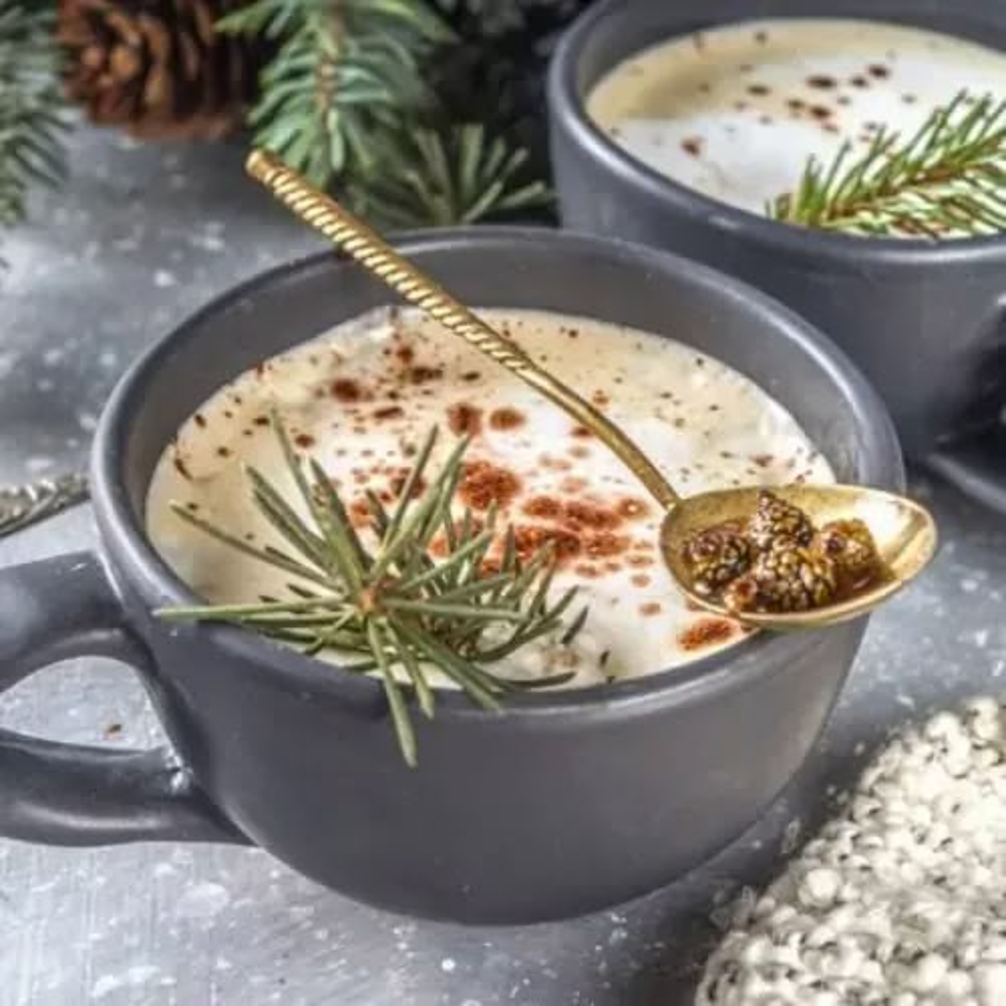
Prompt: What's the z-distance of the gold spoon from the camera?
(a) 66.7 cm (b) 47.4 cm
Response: (b)

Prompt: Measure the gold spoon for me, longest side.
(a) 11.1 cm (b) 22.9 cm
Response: (a)

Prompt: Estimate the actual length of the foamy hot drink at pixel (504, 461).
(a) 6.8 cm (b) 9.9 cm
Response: (b)

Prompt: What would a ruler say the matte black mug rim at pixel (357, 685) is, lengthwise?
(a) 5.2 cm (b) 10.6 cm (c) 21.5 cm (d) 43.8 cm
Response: (b)

